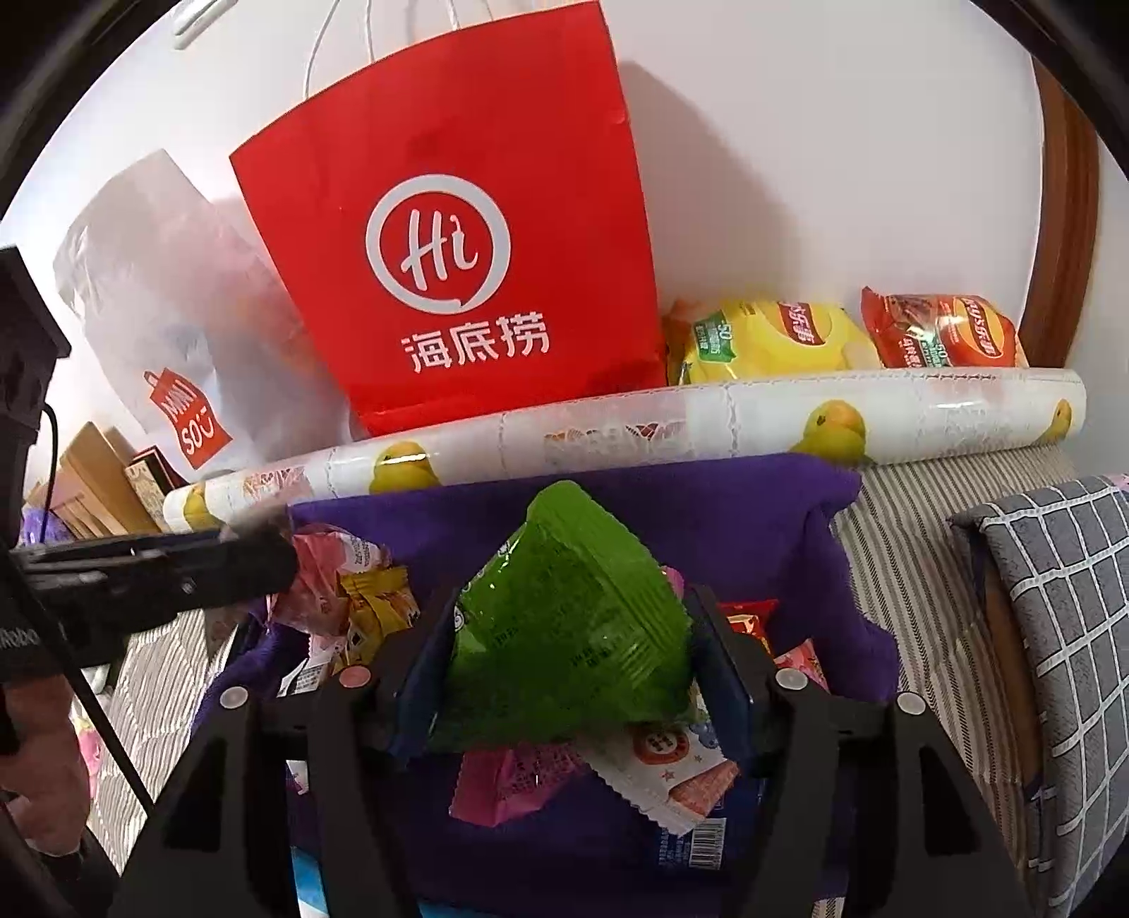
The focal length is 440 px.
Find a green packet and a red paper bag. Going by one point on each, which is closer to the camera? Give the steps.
Green packet: at (570, 626), depth ≈ 8.5 cm
Red paper bag: at (449, 215), depth ≈ 18.7 cm
Comparison: 8.5 < 18.7
Closer to the camera: green packet
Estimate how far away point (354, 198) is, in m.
0.176
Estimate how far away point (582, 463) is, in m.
0.229
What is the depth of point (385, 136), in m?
0.152
